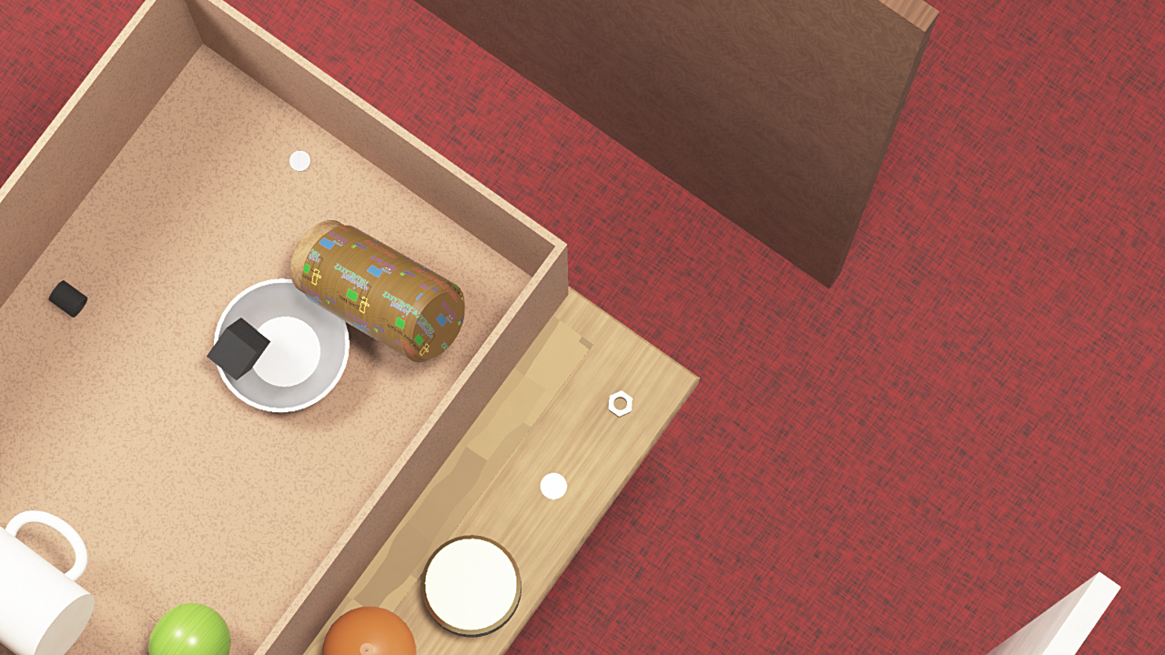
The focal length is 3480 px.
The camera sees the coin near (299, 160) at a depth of 305 cm.
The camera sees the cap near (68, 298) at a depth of 301 cm.
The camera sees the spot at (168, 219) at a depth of 305 cm.
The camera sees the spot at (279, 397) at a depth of 300 cm.
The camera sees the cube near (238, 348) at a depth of 295 cm.
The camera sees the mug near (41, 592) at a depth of 283 cm.
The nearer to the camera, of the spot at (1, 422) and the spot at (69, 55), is the spot at (1, 422).
